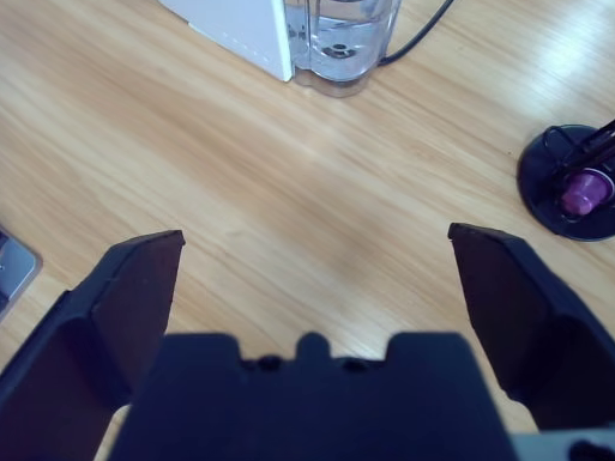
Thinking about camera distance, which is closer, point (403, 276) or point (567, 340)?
point (567, 340)

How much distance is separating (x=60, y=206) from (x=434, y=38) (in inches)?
15.78

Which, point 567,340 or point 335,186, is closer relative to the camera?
point 567,340

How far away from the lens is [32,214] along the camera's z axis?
13.30 inches

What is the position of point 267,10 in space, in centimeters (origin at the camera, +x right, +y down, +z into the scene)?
(-3.0, -16.7, 28.0)

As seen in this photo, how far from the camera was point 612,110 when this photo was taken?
343 millimetres

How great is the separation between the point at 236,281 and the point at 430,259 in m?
0.174

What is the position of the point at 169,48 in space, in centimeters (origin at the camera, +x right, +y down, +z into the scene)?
(-14.1, -18.6, 37.7)

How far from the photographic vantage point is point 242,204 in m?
0.334

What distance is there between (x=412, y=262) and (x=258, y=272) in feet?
0.454

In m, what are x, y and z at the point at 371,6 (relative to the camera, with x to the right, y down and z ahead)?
(0.045, -0.158, 0.259)

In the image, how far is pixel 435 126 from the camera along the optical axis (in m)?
0.347

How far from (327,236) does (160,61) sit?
0.818 ft

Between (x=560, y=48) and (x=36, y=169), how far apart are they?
1.745ft

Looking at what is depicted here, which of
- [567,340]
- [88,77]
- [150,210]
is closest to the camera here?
[567,340]

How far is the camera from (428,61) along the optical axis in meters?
0.363

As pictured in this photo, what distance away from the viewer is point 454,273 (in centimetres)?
31.2

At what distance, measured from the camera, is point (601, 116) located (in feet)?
1.124

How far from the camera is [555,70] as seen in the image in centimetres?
35.6

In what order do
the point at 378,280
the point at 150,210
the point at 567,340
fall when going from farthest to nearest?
the point at 150,210, the point at 378,280, the point at 567,340

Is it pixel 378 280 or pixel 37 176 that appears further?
pixel 37 176

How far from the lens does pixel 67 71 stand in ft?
1.227

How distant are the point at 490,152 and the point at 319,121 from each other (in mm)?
165
